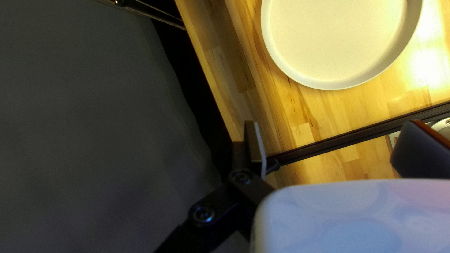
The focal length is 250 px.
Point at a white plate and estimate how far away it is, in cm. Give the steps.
Location: (328, 42)
Edge pixels: (265, 45), (406, 45)
Span in the image = 406 - 265 = 141 px
Actual span ≈ 22.6 cm
Depth = focal length × actual span / span in the image = 250 × 22.6 / 141 = 40.1 cm
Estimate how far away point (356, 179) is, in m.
0.502
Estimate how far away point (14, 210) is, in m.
0.271
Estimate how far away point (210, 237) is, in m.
0.092
